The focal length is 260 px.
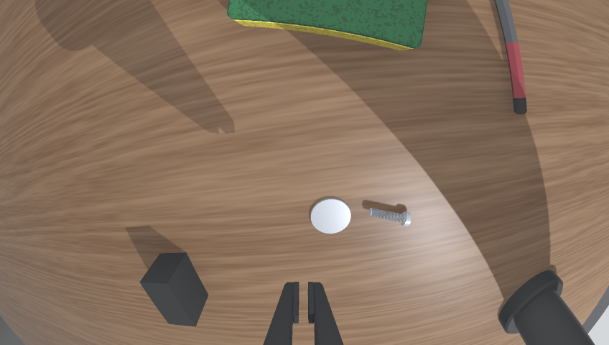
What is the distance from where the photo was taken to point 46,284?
0.24 meters

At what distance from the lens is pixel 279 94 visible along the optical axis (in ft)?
0.46

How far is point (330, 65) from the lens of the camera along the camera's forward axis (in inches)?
5.25

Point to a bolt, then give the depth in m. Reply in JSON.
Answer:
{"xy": [391, 215], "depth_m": 0.159}

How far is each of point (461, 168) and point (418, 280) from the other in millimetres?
98

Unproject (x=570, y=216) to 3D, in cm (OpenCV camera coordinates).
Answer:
(26.6, 4.4, 16.5)

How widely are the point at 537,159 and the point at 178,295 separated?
0.29 m

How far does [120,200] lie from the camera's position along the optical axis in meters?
0.17

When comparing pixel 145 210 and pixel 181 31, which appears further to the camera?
pixel 145 210

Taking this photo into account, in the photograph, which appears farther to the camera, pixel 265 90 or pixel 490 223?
pixel 490 223

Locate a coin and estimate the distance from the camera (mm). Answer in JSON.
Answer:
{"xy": [330, 215], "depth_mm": 165}

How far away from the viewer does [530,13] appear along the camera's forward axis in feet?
0.36

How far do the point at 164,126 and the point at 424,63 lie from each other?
16.0 centimetres

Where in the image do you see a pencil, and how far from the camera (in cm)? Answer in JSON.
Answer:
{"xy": [513, 56], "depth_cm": 11.5}

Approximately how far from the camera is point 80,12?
0.12m

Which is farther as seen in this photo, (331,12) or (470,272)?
(470,272)

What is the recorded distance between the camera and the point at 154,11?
0.12 m

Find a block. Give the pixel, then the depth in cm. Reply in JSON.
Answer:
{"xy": [175, 289], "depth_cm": 15.8}

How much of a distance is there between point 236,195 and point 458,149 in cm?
14.5

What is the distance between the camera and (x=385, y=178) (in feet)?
0.51

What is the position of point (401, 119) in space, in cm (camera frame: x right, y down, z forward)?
(5.6, -3.0, 14.3)
